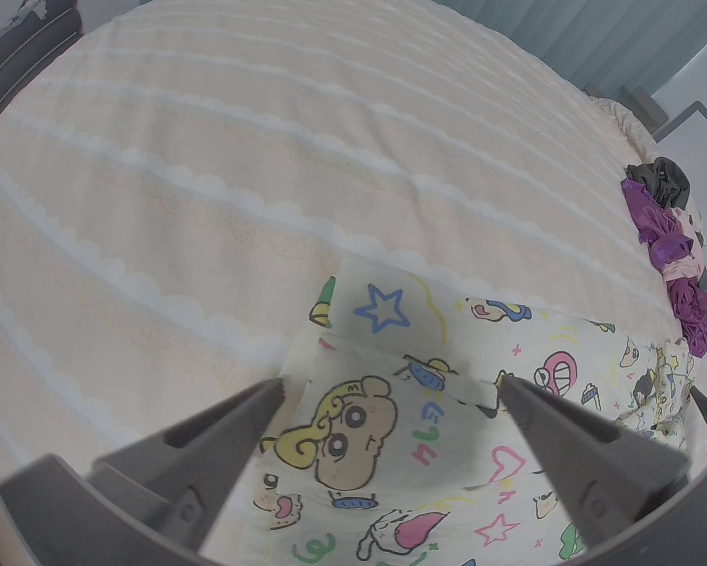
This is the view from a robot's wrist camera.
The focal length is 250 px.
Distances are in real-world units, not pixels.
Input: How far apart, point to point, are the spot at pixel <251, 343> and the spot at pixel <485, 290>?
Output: roughly 15.3 cm
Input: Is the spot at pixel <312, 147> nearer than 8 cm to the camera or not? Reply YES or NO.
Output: NO
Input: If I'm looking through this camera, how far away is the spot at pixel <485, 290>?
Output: roughly 16.0 cm
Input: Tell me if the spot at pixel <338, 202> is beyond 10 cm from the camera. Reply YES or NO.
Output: YES
